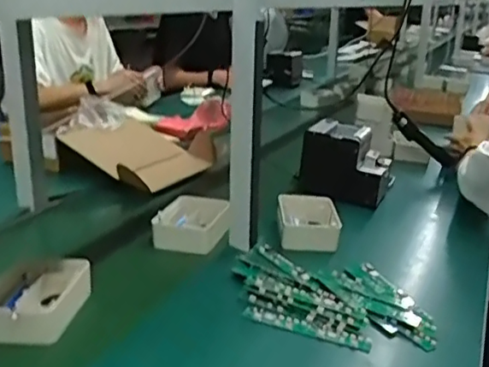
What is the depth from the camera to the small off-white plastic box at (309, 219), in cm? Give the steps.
Edge pixels: (277, 223), (342, 223)
Real size parallel to the image plane ≈ 12.1 cm
Apparent size = 342 - 277 = 65 px
Focal length ≈ 580 px
Depth = focal length * real size / apparent size = 580 * 12.1 / 65 = 108.0 cm
